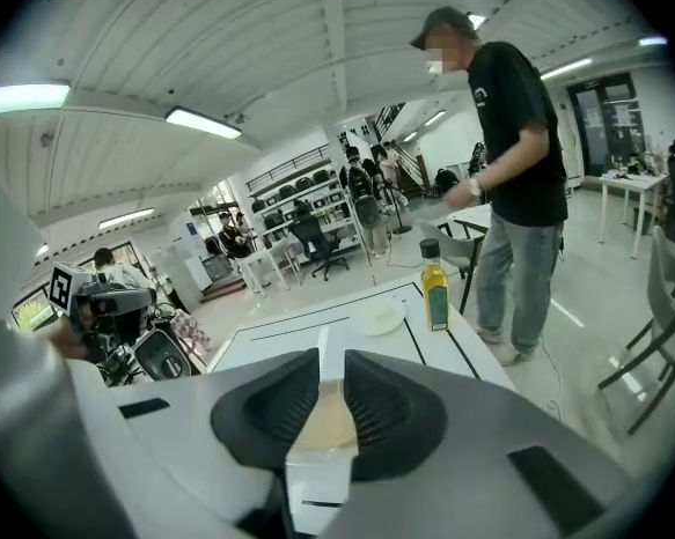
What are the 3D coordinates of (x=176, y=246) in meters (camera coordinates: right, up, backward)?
(-4.746, 0.636, -4.015)

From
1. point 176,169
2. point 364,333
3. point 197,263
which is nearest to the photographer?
point 364,333

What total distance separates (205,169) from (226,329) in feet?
11.374

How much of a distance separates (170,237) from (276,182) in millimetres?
3830

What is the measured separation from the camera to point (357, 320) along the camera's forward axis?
46.1 centimetres

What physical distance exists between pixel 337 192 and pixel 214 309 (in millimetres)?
3761

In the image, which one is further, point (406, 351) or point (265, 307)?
point (265, 307)

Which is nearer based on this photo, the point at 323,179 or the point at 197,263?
the point at 323,179

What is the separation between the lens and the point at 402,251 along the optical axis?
111.72 inches

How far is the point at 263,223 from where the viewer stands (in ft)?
11.475

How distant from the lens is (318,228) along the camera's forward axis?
2.520m

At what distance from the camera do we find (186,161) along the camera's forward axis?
2.302 m

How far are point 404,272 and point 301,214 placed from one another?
1.669m

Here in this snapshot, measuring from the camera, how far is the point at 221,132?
5.564 ft

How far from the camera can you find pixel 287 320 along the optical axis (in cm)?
60.4

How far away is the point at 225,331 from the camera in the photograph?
2507 mm

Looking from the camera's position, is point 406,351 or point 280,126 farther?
point 280,126

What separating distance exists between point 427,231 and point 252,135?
3.720 metres

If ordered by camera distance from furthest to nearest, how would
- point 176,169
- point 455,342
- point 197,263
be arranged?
point 197,263
point 176,169
point 455,342

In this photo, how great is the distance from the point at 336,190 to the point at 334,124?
1.506 m

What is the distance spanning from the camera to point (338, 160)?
10.954 ft

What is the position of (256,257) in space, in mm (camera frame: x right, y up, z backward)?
(-1382, 203, -2812)

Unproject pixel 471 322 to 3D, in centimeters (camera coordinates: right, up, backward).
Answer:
(108.2, -42.9, -120.2)
